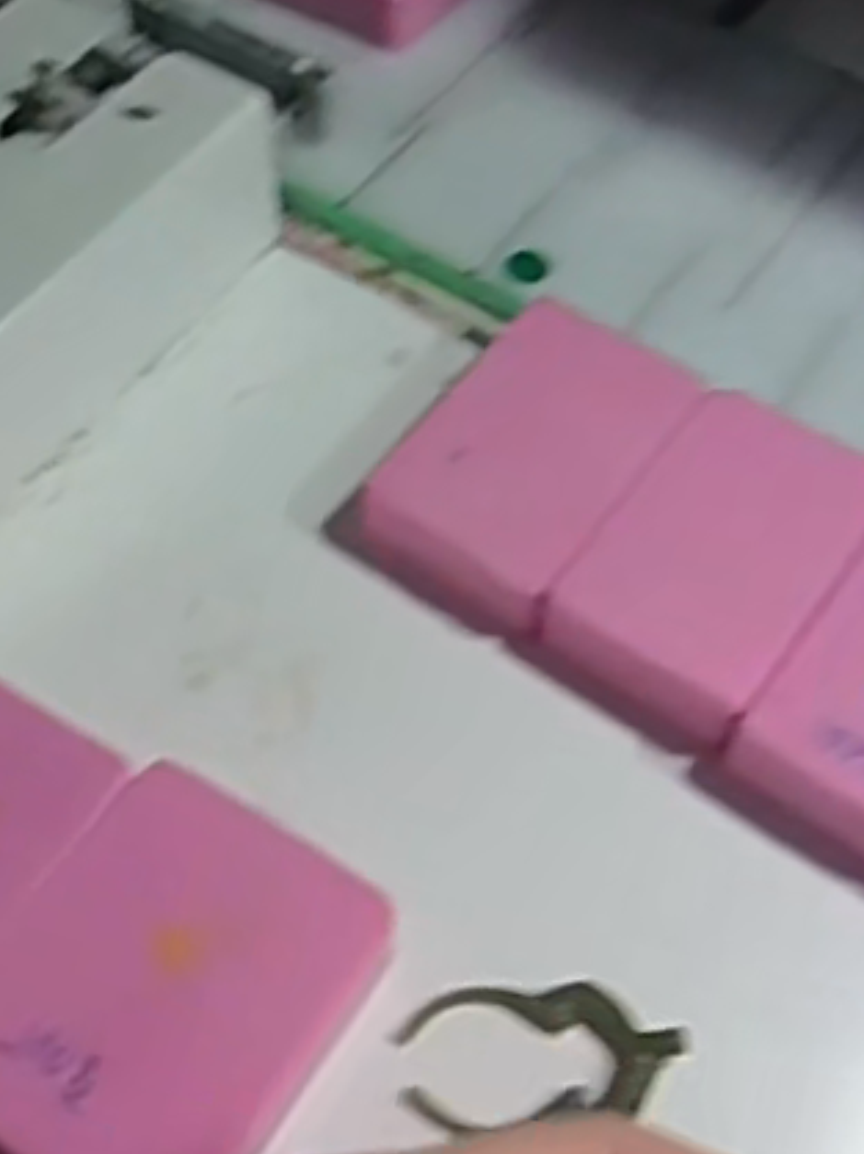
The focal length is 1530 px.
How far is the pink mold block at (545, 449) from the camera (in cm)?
32.2
